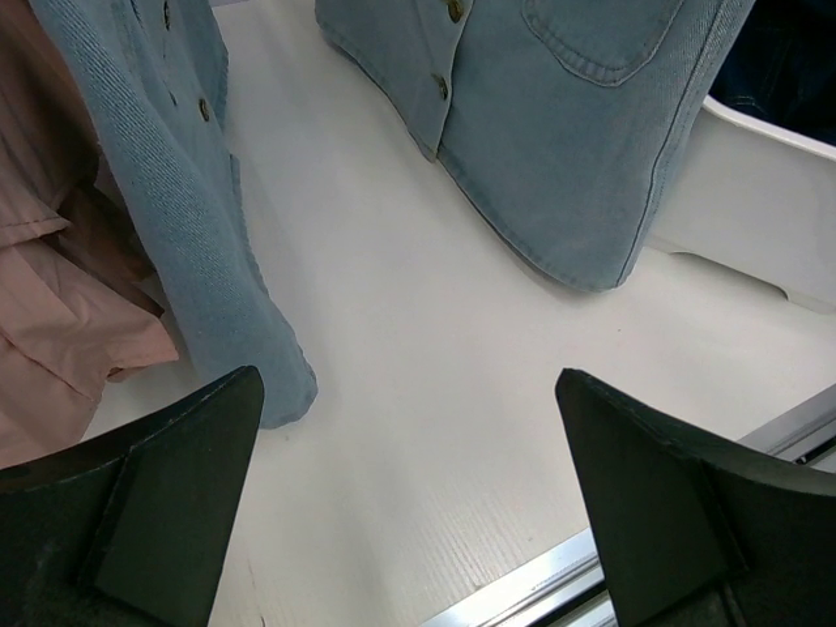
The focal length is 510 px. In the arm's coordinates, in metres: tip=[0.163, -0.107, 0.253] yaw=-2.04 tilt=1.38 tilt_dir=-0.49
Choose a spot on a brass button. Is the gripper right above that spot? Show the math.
Brass button: pixel (436, 77)
Where the gripper would land: (386, 513)
Gap right in the picture ≈ 0.030 m
Gap up in the picture ≈ 0.368 m
Picture right, in the arm's axes = (cos(yaw), sin(yaw)) = (cos(-2.04), sin(-2.04)) = (-0.452, -0.892)
Picture up, in the arm's axes = (-sin(yaw), cos(yaw)) = (0.892, -0.452)
Move = gap right × picture right + gap up × picture up = 0.030 × (-0.452, -0.892) + 0.368 × (0.892, -0.452) = (0.315, -0.193) m
Target = tip + move = (0.163, -0.107) + (0.315, -0.193) = (0.478, -0.300) m
Distance to move = √(0.315² + (-0.193)²) = 0.369 m
Lined up (within 0.02 m)? 0.369 ≥ 0.02, so no
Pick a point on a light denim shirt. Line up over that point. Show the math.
Light denim shirt: pixel (555, 107)
Where the gripper would land: (386, 513)
Gap right in the picture ≈ 0.118 m
Gap up in the picture ≈ 0.286 m
Picture right, in the arm's axes = (cos(yaw), sin(yaw)) = (cos(-2.04), sin(-2.04)) = (-0.452, -0.892)
Picture up, in the arm's axes = (-sin(yaw), cos(yaw)) = (0.892, -0.452)
Move = gap right × picture right + gap up × picture up = 0.118 × (-0.452, -0.892) + 0.286 × (0.892, -0.452) = (0.202, -0.235) m
Target = tip + move = (0.163, -0.107) + (0.202, -0.235) = (0.365, -0.342) m
Distance to move = √(0.202² + (-0.235)²) = 0.310 m
Already lined up (within 0.02 m)? 0.310 ≥ 0.02, so no
